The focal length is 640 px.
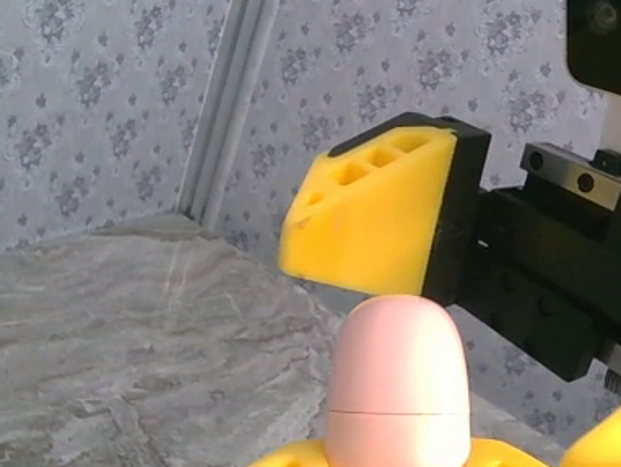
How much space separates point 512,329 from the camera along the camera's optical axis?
8.09 inches

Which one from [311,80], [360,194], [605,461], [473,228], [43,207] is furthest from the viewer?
[311,80]

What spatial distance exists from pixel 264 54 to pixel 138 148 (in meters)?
0.20

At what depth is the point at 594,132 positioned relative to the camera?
25.23 inches

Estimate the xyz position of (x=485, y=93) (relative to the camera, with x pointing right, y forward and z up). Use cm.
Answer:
(19.4, 69.3, 15.5)

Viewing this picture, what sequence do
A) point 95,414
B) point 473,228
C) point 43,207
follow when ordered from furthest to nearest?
point 43,207 → point 95,414 → point 473,228

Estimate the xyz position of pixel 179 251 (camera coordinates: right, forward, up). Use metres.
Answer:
(-0.151, 0.771, -0.021)

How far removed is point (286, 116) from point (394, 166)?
0.66 metres

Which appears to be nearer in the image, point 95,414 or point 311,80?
point 95,414

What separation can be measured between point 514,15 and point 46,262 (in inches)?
21.46

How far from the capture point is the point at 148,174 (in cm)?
82.6

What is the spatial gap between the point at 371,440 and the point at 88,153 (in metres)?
0.70

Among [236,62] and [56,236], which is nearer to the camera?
[56,236]

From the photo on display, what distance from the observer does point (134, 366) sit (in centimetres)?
56.4

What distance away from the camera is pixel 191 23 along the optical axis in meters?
0.76

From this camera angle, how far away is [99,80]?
2.274 ft

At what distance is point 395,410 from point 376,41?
0.72 m

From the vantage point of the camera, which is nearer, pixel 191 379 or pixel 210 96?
pixel 191 379

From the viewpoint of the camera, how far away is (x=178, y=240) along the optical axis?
795 millimetres

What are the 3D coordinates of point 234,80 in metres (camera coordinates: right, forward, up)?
(-0.095, 0.838, 0.196)

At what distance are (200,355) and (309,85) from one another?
0.37 meters

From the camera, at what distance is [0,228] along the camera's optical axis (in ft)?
2.22

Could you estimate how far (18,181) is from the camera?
26.35 inches
